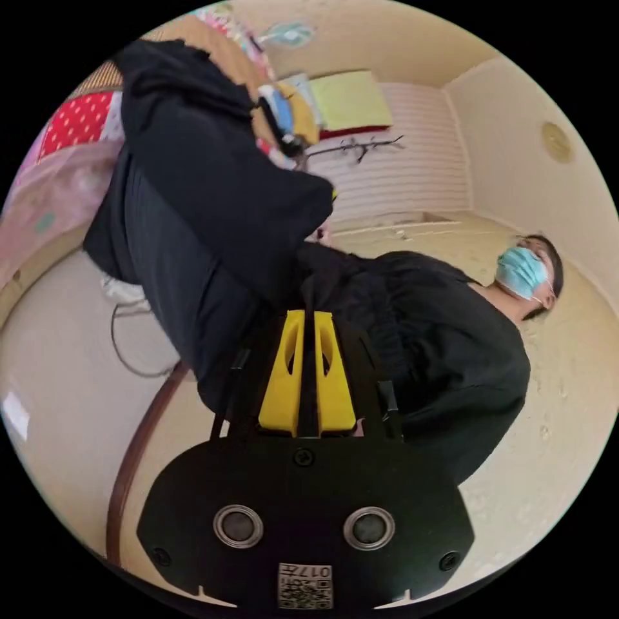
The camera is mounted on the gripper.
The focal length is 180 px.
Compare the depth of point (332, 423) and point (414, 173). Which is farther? point (414, 173)
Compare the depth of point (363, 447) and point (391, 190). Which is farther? point (391, 190)
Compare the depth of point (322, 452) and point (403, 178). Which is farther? point (403, 178)
